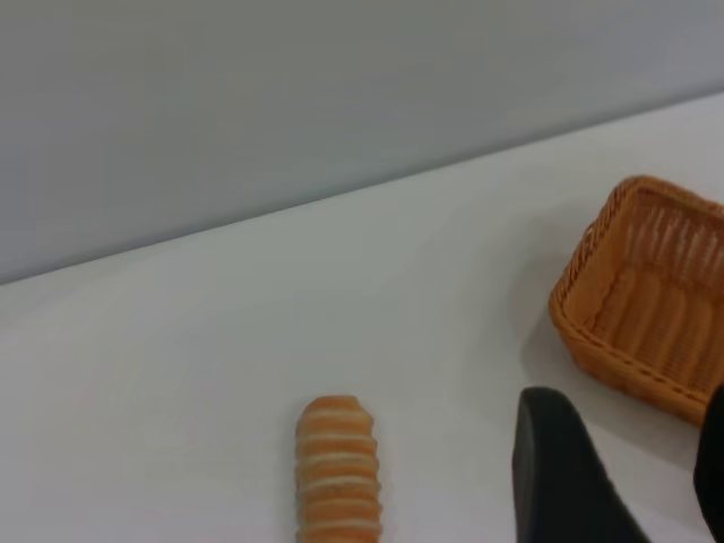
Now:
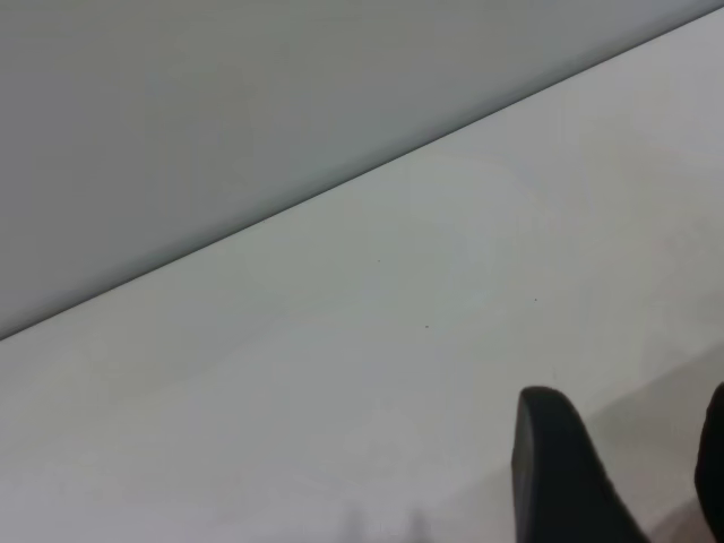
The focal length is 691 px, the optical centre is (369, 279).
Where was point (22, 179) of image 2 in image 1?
[124, 147]
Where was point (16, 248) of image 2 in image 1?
[109, 195]
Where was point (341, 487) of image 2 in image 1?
[286, 361]
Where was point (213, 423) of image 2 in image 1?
[211, 319]
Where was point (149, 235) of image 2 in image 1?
[191, 207]
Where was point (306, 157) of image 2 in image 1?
[300, 172]
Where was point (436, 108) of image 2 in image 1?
[392, 154]
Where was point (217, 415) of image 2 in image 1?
[215, 315]
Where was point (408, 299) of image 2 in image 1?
[353, 264]
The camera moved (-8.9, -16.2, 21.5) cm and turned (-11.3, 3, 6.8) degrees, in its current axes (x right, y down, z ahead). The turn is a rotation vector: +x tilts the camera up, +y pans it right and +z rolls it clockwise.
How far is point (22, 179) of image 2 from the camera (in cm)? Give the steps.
Match in image 1: (124, 147)
Lens distortion: small
Without the rotation = (124, 147) rotated by (11.3, -3, -6.8) degrees = (44, 29)
Shift in y = 29 − 179 = -150 px
Pixels from centre = 29 − 279 = -250 px
Depth = (focal length × move down − pixels from centre × move ahead) / shift = (691 × (-16.2) − (-250) × 21.5) / (-150) = (-11194.2 − (-5375)) / (-150) = -5819.2 / (-150) = 38.8 cm
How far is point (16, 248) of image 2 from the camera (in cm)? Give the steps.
Match in image 1: (109, 195)
Lens distortion: small
Without the rotation = (109, 195) rotated by (11.3, -3, -6.8) degrees = (38, 85)
Shift in y = 85 − 248 = -163 px
Pixels from centre = 85 − 279 = -194 px
Depth = (focal length × move down − pixels from centre × move ahead) / shift = (691 × (-16.2) − (-194) × 21.5) / (-163) = (-11194.2 − (-4171)) / (-163) = -7023.2 / (-163) = 43.1 cm
